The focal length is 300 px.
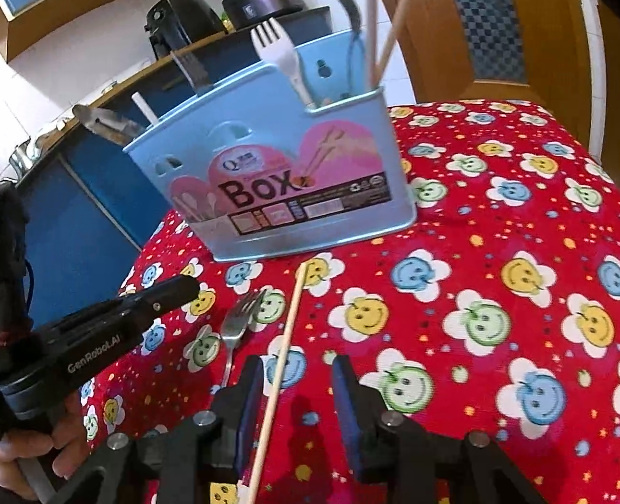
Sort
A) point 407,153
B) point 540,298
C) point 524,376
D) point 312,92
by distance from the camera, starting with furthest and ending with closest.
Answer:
point 407,153 > point 312,92 > point 540,298 > point 524,376

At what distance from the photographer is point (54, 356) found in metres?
0.085

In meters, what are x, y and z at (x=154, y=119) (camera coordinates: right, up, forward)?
(-0.138, 0.126, 0.223)

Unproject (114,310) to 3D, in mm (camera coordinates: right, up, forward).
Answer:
(-107, -29, 134)

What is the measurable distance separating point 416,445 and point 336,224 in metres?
0.172

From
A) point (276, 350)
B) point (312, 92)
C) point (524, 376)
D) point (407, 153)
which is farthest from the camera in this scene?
point (407, 153)

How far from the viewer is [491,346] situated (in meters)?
0.130

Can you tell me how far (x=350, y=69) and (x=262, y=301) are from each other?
186 millimetres

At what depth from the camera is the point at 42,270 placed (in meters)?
0.423

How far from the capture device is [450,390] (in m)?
0.124

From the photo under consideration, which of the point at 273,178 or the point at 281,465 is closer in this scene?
the point at 281,465

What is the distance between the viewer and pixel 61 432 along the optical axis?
0.321 feet

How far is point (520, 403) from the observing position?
0.102 meters

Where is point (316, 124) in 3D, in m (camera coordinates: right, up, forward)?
(0.005, 0.075, 0.163)

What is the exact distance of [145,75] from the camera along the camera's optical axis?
0.530 metres

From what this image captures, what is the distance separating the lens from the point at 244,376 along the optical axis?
0.318 ft

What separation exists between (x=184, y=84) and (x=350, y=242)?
70.1 cm

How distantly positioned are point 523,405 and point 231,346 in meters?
0.187

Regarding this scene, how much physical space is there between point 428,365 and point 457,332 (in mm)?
25

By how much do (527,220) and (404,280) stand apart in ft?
0.360

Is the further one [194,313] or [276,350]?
[194,313]

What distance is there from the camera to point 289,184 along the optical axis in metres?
0.196

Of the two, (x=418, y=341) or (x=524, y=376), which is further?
(x=418, y=341)
